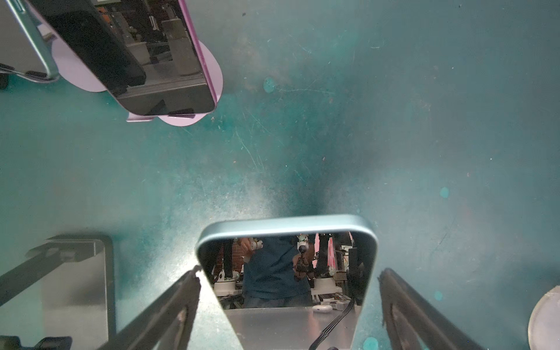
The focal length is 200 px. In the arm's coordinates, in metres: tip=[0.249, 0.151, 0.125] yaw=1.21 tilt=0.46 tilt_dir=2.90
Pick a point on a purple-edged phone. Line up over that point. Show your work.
Purple-edged phone: at (133, 39)
Spot straight below the gripper: (294, 219)
Error right in the image: about -0.089 m
Error up in the image: about 0.119 m
Image right, in the arm's axes = (cos(yaw), sin(yaw)) = (cos(1.21), sin(1.21)) = (0.353, 0.936)
Image up, in the arm's axes = (-sin(yaw), cos(yaw)) = (-0.936, 0.353)
Move = error right * image right + error up * image up = -0.089 * (0.353, 0.936) + 0.119 * (-0.936, 0.353) = (-0.143, -0.041) m
Target = tip + move = (0.249, 0.151) + (-0.143, -0.041) = (0.106, 0.110) m
Distance to move = sqrt((-0.143)^2 + (-0.041)^2) = 0.149 m
Lined up before moving (within 0.02 m)? 0.149 >= 0.02, so no
